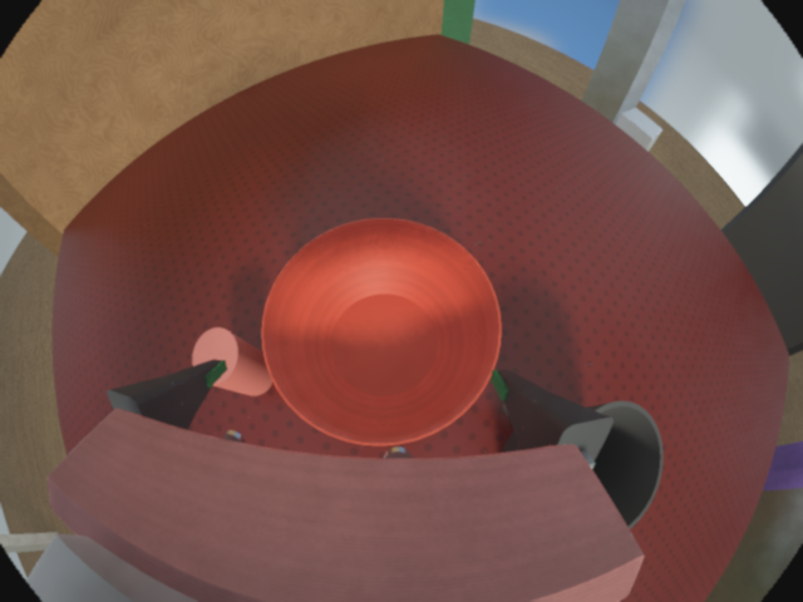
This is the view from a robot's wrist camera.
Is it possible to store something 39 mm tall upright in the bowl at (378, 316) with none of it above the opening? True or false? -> true
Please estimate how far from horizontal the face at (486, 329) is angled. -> 77°
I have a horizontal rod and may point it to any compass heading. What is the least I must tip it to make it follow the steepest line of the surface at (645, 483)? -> 90°
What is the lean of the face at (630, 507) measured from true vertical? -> 0°
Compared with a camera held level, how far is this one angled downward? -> 66°
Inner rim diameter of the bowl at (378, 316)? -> 150 mm
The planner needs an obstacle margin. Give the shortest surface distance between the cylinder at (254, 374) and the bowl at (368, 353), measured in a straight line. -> 19 mm
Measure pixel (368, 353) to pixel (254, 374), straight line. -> 90 mm
